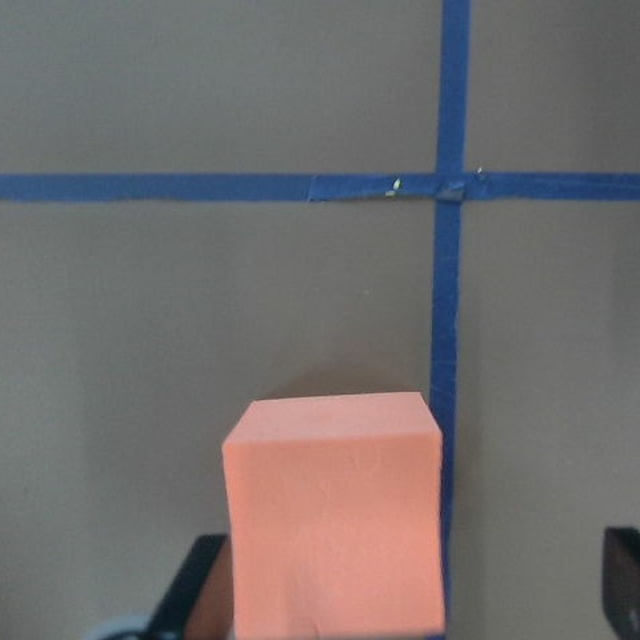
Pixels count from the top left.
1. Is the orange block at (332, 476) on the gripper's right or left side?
Left
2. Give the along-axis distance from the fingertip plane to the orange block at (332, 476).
Approx. 1.1 cm
